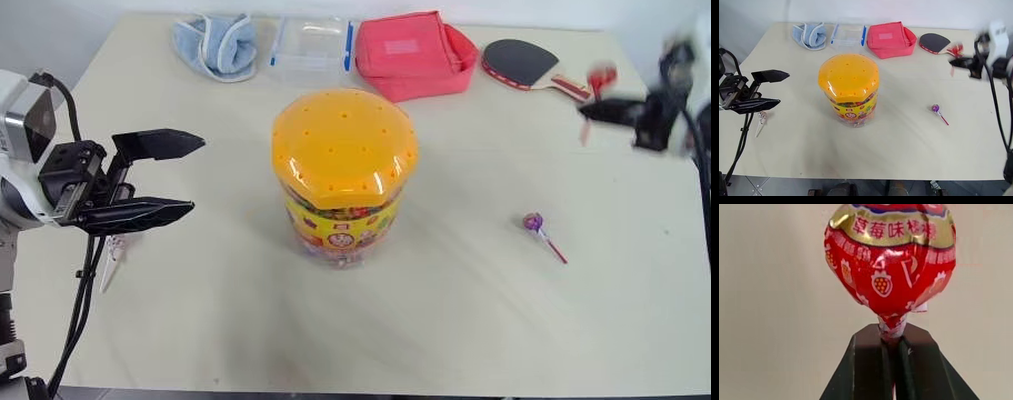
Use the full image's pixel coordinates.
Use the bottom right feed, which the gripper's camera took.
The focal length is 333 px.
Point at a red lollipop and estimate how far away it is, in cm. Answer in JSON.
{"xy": [890, 250], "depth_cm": 7.0}
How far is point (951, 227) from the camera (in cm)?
7.8
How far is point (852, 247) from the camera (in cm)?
7.3
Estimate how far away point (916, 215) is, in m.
0.073
